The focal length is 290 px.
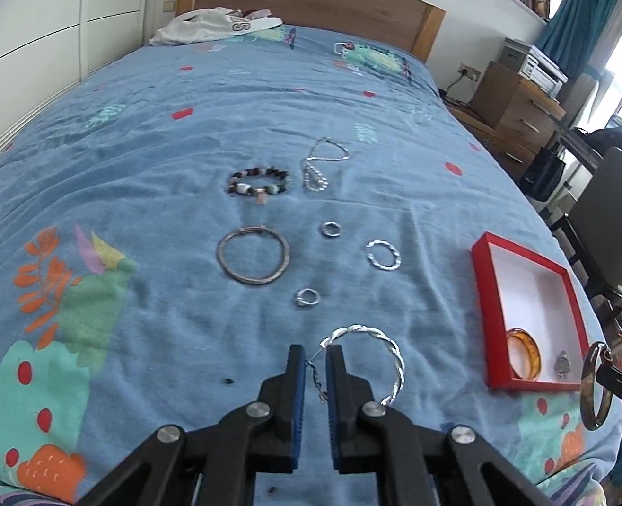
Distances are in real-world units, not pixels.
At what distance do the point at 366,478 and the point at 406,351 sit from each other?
120 mm

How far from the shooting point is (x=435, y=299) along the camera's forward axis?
11.21 inches

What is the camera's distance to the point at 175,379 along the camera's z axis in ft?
0.63

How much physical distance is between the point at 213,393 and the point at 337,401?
0.15 meters

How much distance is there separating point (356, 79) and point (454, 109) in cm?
88.4

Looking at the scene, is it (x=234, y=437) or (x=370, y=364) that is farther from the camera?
(x=370, y=364)

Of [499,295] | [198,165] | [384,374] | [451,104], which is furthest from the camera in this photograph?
[451,104]

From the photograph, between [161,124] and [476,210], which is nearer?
[161,124]

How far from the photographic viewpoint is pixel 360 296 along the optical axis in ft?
0.90

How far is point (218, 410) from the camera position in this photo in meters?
0.19

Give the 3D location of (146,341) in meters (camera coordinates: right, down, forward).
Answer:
(-0.137, 0.071, 0.205)

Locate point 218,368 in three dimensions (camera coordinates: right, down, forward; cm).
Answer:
(-7.4, 9.1, 20.8)

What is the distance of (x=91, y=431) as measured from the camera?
0.468 ft

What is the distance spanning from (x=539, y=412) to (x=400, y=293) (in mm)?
231

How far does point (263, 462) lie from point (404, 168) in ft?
1.62

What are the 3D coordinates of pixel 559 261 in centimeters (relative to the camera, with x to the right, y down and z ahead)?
(51.8, 0.5, 44.0)

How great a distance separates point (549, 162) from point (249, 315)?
1883mm

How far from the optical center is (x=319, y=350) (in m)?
0.23

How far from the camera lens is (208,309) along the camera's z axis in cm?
23.9

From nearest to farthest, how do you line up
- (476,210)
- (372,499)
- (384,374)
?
(372,499), (384,374), (476,210)

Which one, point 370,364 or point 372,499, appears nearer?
point 372,499

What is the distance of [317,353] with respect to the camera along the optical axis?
0.23 metres

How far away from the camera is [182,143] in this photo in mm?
371
